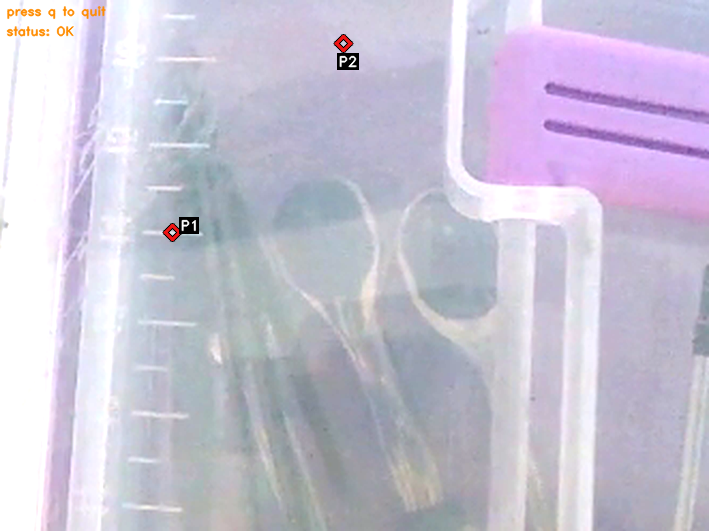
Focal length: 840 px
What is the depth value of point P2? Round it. 9 inches.
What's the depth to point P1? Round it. 8 inches.
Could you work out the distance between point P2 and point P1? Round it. 3 inches.
